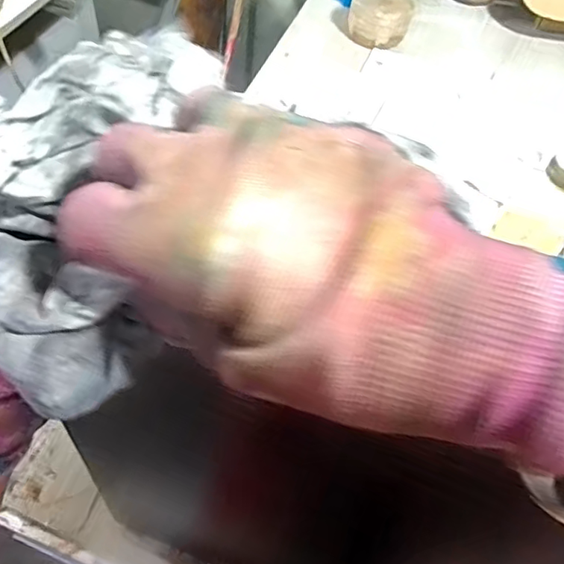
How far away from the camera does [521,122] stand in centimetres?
84.2

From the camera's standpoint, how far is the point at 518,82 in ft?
2.97

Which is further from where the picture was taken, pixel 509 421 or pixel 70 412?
pixel 70 412

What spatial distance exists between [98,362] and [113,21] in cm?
175.1

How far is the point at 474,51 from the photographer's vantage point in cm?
95.6

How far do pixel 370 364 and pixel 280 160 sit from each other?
5.6 cm

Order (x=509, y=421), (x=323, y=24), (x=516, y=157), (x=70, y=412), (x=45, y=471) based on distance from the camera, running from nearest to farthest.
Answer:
(x=509, y=421) → (x=70, y=412) → (x=45, y=471) → (x=516, y=157) → (x=323, y=24)

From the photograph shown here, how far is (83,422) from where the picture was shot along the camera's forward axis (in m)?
0.51

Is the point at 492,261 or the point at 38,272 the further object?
the point at 38,272

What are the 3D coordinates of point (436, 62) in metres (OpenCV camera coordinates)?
(0.264, -0.377, 0.932)

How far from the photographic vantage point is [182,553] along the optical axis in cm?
49.3

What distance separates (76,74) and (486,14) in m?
1.08

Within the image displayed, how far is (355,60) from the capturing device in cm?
92.7

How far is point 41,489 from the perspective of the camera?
19.98 inches

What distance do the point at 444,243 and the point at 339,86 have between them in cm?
80.4

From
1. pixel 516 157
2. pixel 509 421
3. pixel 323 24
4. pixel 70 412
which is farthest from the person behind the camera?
pixel 323 24

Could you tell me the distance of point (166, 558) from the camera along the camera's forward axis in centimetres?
49.2

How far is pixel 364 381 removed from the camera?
5.16 inches

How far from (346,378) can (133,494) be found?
17.49 inches

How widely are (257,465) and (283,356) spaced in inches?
16.28

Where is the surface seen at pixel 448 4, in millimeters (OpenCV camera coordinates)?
(323, -540, 1054)

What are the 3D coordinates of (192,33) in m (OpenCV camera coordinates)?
(-0.268, -0.743, 1.589)

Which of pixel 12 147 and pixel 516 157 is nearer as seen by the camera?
pixel 12 147
